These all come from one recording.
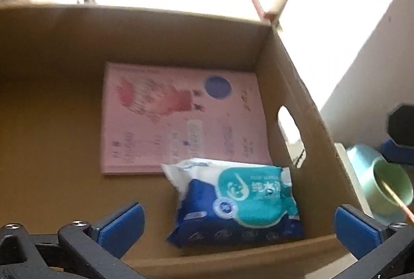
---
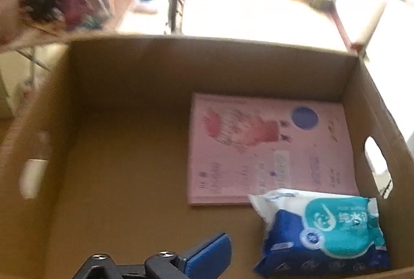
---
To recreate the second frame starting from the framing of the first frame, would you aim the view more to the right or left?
Left.
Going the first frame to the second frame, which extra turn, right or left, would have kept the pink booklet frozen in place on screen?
Right.
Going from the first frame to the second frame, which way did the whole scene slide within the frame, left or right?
Right.
